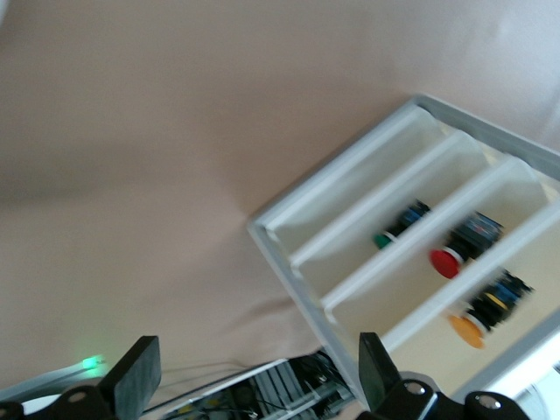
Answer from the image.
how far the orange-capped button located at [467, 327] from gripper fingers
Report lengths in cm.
roughly 27.2 cm
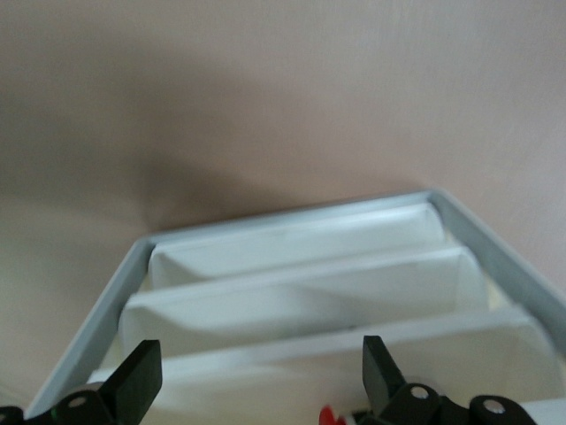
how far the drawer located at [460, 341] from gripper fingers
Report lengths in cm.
roughly 10.6 cm
